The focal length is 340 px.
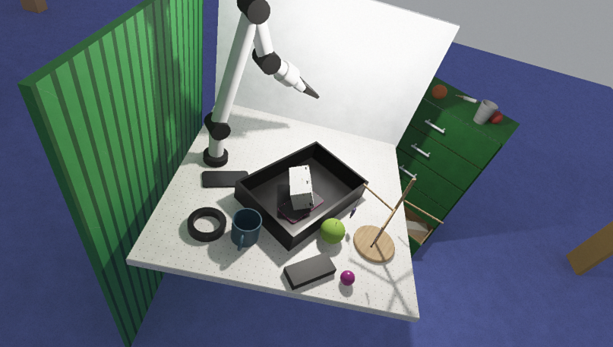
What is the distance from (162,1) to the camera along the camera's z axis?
89.6cm

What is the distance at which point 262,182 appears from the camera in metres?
1.157

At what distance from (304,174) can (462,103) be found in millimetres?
1029

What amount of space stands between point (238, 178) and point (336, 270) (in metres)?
0.452

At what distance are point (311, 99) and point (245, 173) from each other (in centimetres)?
45.0

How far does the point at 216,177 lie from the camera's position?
44.49 inches

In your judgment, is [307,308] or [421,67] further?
[307,308]

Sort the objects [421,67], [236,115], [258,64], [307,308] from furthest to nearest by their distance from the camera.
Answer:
[307,308]
[236,115]
[421,67]
[258,64]

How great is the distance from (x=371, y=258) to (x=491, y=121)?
1.001m

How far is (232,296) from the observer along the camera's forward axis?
5.025 feet

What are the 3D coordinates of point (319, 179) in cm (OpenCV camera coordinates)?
(4.7, 2.3, 124.0)

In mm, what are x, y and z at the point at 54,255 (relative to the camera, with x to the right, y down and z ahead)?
(-1103, 359, 1491)

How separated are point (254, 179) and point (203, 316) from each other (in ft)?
2.404

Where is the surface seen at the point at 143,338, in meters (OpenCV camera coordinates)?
(-0.641, 0.650, 1.337)

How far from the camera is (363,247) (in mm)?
1049

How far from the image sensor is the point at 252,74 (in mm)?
1356

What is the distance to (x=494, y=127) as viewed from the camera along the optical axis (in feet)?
5.136

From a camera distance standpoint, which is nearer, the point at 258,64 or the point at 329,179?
the point at 258,64

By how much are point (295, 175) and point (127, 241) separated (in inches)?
21.80

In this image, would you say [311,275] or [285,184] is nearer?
[311,275]

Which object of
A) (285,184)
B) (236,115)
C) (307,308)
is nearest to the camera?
(285,184)

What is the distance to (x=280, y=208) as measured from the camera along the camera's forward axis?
3.580 feet

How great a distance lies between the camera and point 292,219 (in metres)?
1.071
